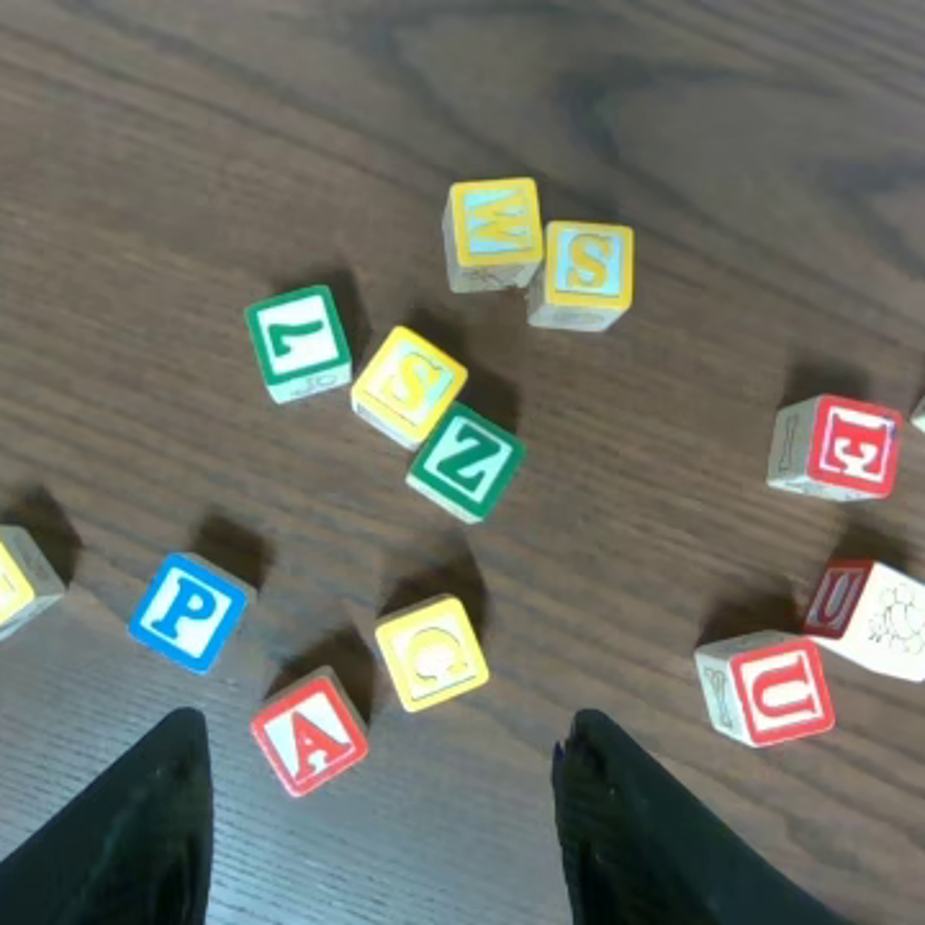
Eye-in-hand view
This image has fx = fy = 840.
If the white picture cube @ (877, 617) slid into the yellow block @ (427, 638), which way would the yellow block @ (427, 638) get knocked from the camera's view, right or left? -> left
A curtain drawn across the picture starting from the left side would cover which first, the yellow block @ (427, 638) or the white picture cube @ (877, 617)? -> the yellow block
